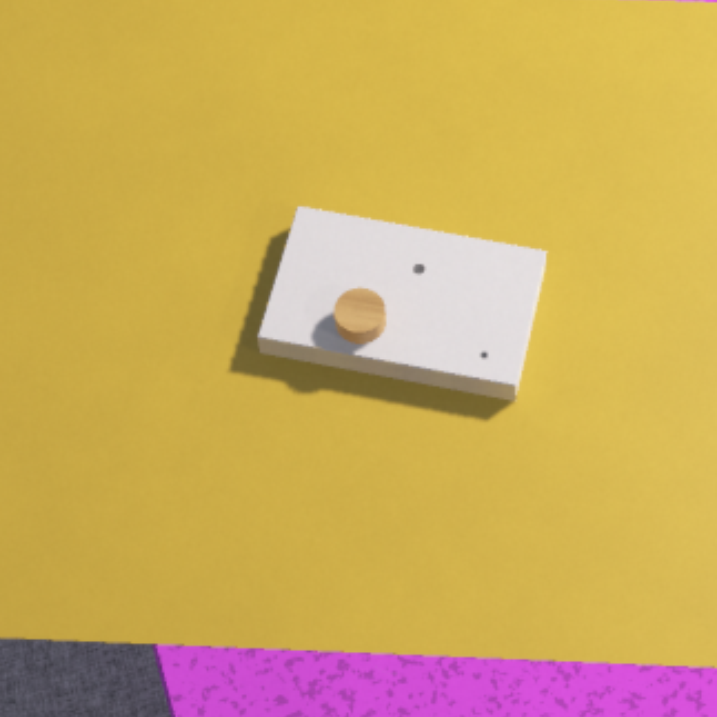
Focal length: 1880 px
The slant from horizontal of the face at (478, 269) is 0°.
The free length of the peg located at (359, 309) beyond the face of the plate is 1 centimetre.
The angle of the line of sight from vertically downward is 29°.
